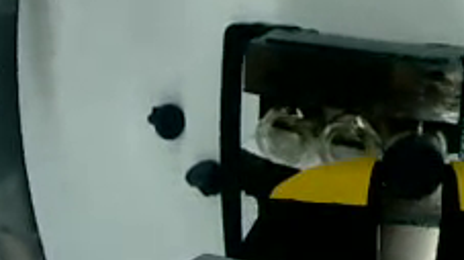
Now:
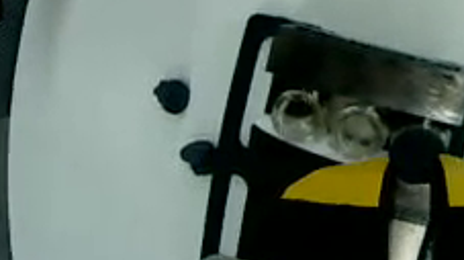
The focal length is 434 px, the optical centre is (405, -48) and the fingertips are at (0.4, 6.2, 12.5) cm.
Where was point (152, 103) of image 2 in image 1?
[149, 131]
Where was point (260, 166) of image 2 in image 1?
[264, 178]
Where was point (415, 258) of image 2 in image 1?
out of view
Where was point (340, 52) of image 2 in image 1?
[322, 61]
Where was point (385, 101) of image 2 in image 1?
[373, 106]
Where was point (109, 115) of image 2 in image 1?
[112, 147]
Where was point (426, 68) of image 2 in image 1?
[412, 67]
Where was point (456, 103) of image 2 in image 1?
[449, 101]
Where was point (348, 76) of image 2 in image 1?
[334, 85]
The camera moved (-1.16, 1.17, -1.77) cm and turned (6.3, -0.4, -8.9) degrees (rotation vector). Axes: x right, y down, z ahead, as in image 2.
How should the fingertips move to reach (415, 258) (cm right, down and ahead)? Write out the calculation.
In image 1: out of view, so can't triangulate
Depth by eye ≈ 15.4 cm
Right of the camera ≈ 0.5 cm
Down from the camera ≈ 13.2 cm
Offset = (right, down, depth) - fingertips = (0.5, 13.2, 15.4) - (0.4, 6.2, 12.5) = (0.1, 7.0, 2.9) cm
Would the fingertips close on that exact spot? no
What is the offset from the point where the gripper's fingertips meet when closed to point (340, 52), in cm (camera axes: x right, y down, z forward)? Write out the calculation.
In image 1: (322, 61)
Lens distortion: small
With the camera's turn undone = (322, 61) rotated by (-6.3, 0.4, 8.9) degrees = (302, 98)
Disparity in y = 98 - 52 = 46 px
Pixels from centre = 98 - (-48) = 146 px
Depth = (focal length * move down - pixels from centre * move ahead) / disparity = (434 * 1.17 - 146 * (-1.77)) / 46 = (507.78 - (-258.42)) / 46 = 766.2 / 46 = 16.7 cm
Right of the camera = (x - centre x) * depth / focal length = (340 - 405) * 16.7 / 434 = -2.5 cm
Down from the camera = (y - centre y) * depth / focal length = (52 - (-48)) * 16.7 / 434 = 3.8 cm
Offset = (right, down, depth) - fingertips = (-2.5, 3.8, 16.7) - (0.4, 6.2, 12.5) = (-2.9, -2.4, 4.2) cm
Would the fingertips close on that exact spot? no
